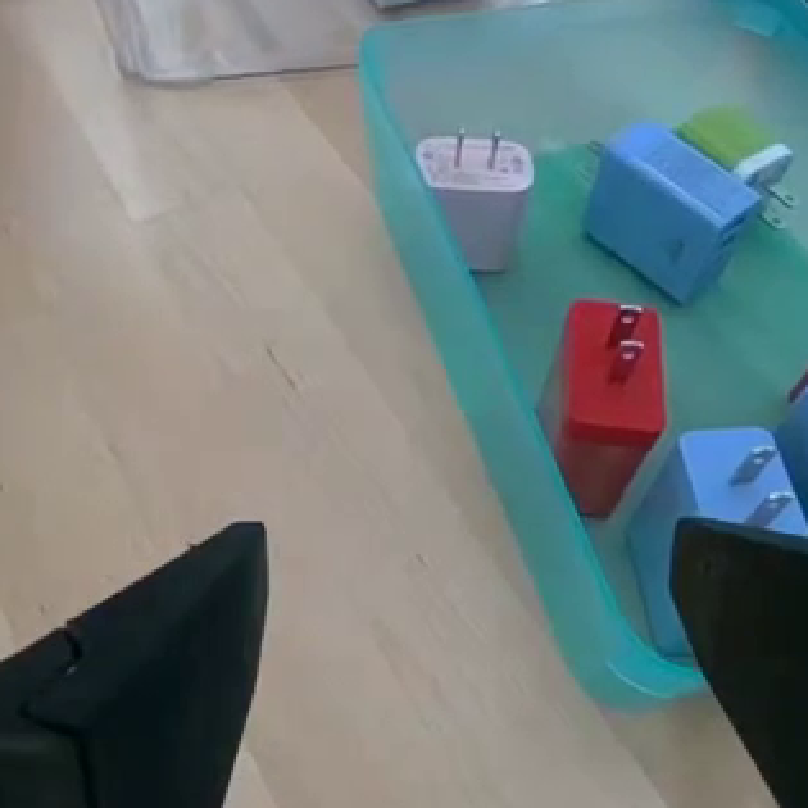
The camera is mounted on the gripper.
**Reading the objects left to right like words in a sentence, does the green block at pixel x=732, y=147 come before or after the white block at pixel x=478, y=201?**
After.

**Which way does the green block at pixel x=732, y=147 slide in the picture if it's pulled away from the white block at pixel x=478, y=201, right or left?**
Right.

